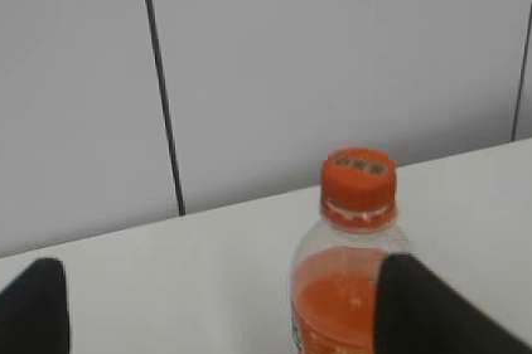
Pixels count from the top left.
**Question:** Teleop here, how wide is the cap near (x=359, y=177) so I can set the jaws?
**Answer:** Around 2.8 centimeters.

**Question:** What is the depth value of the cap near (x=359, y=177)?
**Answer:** Around 24.4 centimeters.

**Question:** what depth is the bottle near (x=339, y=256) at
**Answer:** Around 25.7 centimeters.

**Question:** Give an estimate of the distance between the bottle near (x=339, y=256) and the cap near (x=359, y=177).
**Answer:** Around 3.7 centimeters.

